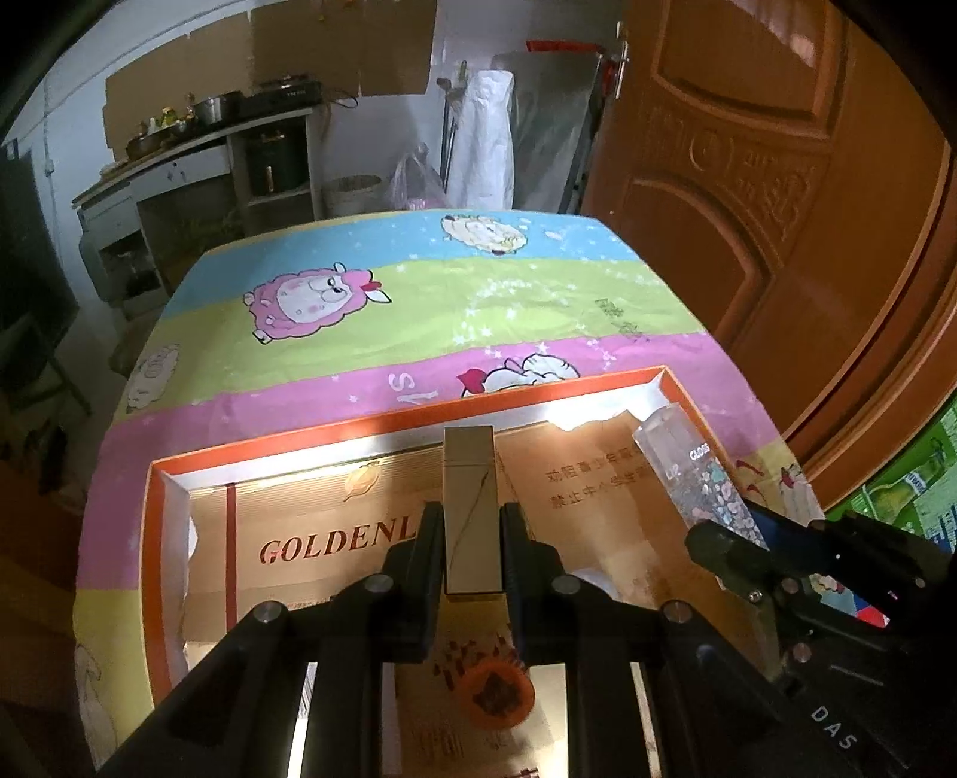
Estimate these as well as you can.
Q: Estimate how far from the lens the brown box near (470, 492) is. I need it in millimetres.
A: 118
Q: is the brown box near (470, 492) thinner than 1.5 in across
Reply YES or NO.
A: YES.
